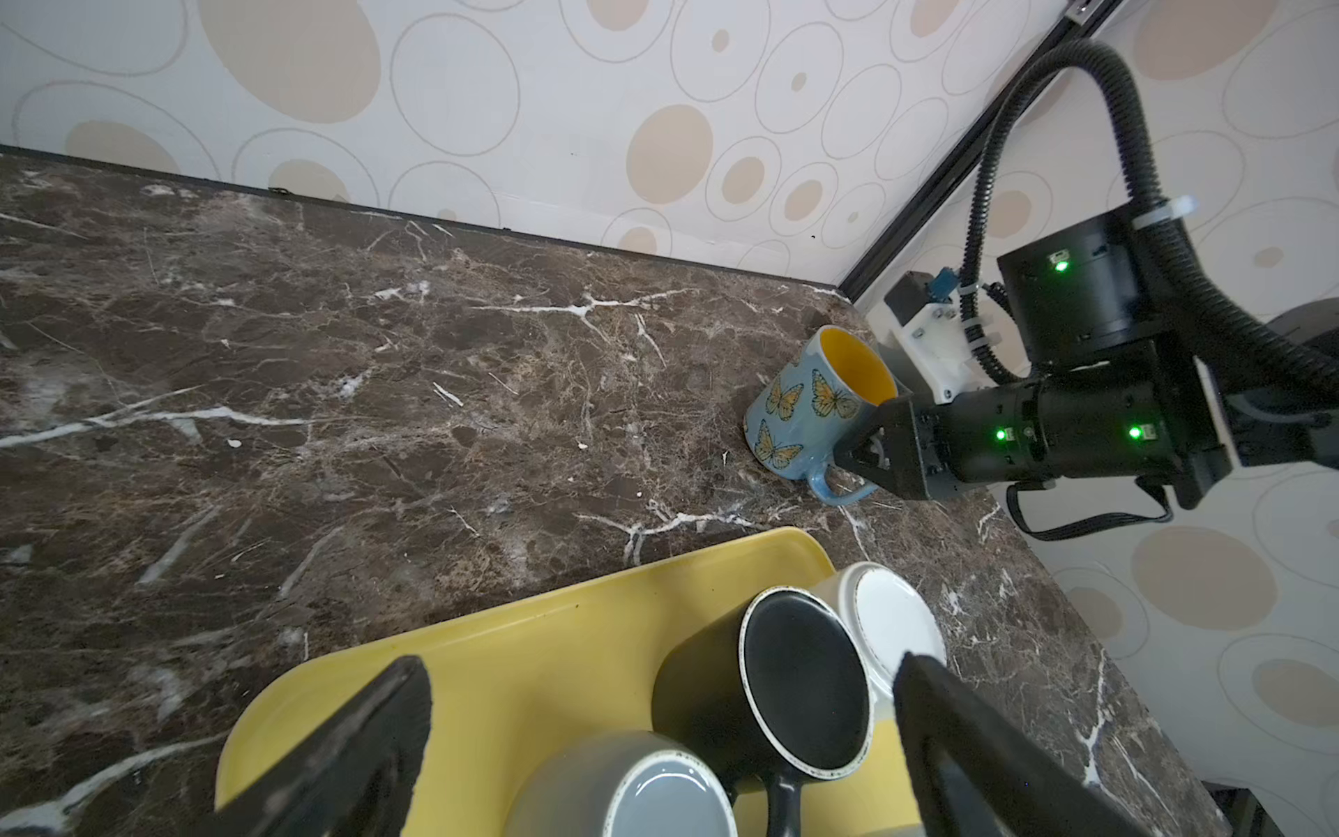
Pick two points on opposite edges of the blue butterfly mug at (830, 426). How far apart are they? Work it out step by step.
Real size ≈ 13.0 cm
Opposite edges: (785, 478), (884, 365)
Apparent size = √((884 − 785)² + (478 − 365)²) = 150 px
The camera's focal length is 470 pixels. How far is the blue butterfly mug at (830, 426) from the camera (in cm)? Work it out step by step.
Distance = focal length × real size / apparent size = 470 × 13.0 / 150 = 40.7 cm
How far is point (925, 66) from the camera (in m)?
0.555
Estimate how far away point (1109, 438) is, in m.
0.235
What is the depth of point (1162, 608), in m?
0.538
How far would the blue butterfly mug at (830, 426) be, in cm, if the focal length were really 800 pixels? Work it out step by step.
Distance = focal length × real size / apparent size = 800 × 13.0 / 150 = 69.3 cm
